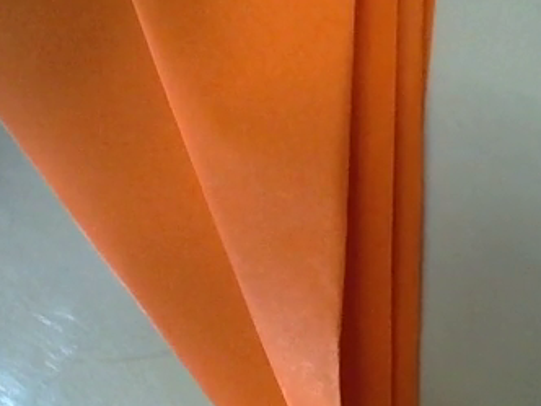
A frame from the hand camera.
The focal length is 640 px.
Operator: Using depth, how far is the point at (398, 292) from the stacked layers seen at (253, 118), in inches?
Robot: Approximately 1.1 inches.
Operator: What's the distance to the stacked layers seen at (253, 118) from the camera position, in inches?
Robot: It's roughly 3.3 inches from the lens.
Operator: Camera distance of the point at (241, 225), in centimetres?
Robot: Its depth is about 8.7 centimetres.
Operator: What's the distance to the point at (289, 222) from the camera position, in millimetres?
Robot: Close to 83 millimetres.
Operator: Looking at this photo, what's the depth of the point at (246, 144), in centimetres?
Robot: The depth is 8.4 centimetres.
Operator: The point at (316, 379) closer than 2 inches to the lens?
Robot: No.
